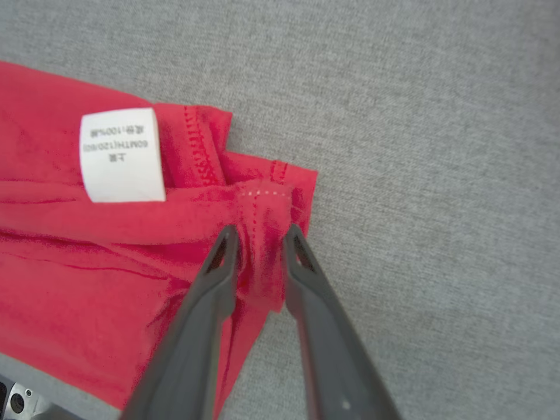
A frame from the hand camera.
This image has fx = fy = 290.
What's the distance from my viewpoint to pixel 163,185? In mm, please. 100 millimeters.
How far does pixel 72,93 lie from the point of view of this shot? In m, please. 0.112 meters.
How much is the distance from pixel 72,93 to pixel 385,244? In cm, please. 14.6 centimeters.
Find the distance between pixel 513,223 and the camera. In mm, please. 120 millimeters.
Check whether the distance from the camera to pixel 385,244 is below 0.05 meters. No.
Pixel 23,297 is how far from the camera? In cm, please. 11.5 centimeters.
